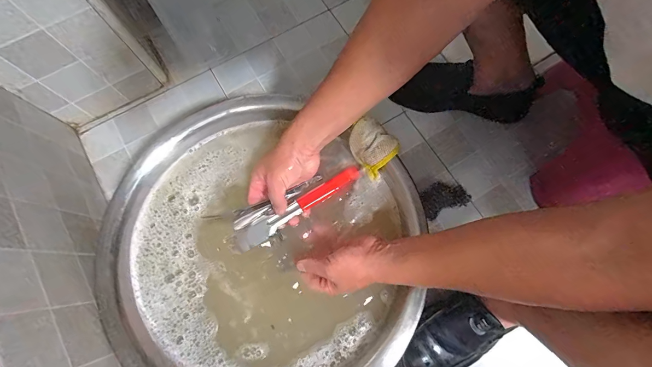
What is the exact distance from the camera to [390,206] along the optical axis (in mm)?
505

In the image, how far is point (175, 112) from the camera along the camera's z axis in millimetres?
669

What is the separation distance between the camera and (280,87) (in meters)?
0.694

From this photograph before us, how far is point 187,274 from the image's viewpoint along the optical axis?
18.78 inches

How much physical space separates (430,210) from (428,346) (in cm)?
23.0

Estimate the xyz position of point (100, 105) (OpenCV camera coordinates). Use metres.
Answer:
(-0.436, -0.150, 0.627)

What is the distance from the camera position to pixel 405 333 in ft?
1.398

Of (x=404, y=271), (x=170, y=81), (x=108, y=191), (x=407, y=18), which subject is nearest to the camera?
(x=407, y=18)

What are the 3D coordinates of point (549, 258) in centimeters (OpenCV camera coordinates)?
(20.1, 6.7, 29.1)

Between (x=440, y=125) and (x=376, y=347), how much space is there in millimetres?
441

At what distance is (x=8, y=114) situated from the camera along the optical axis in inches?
19.25

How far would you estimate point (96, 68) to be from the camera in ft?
1.855

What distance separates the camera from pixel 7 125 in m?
0.472

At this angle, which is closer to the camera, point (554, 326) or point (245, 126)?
point (554, 326)

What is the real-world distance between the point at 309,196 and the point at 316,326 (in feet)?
0.621

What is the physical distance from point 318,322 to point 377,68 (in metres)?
0.350

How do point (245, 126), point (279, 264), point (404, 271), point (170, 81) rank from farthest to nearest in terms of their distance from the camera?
point (170, 81)
point (245, 126)
point (279, 264)
point (404, 271)

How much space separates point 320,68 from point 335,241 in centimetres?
39.8

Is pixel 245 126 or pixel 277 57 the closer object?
pixel 245 126

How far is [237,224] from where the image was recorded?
19.55 inches

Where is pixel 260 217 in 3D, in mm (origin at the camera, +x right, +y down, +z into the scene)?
(-102, 53, 502)

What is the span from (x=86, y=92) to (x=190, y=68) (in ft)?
0.634

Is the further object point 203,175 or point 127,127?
point 127,127
